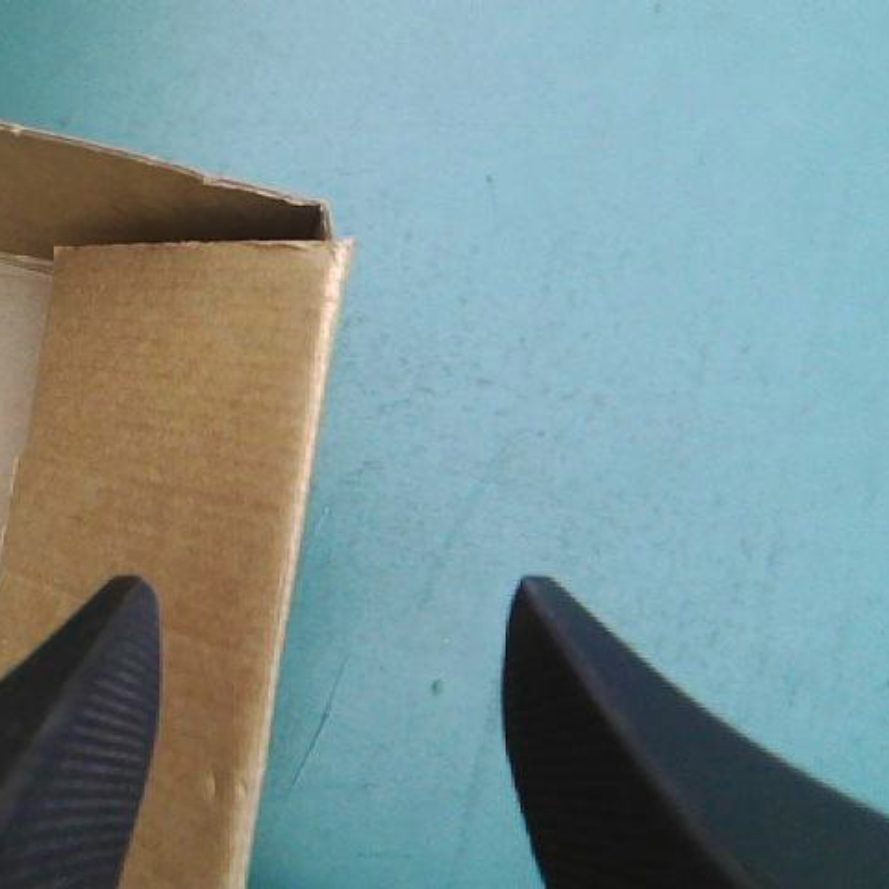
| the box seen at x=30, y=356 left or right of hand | Left |
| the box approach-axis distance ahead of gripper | 6.5 in |
